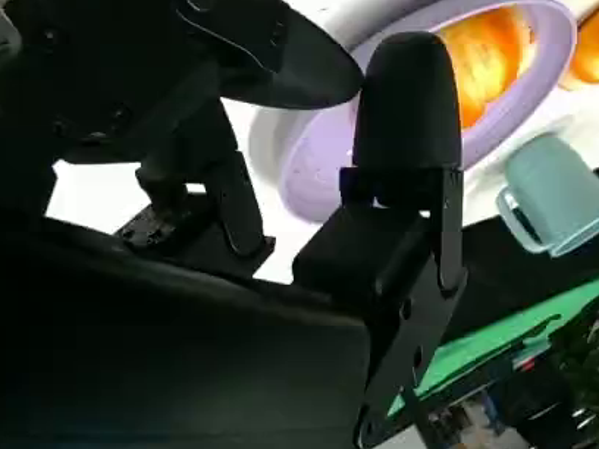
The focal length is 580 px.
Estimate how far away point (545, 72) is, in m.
0.369
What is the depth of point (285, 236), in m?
0.421
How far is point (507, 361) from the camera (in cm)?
142.7
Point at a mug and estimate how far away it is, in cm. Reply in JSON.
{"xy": [565, 203], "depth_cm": 50.6}
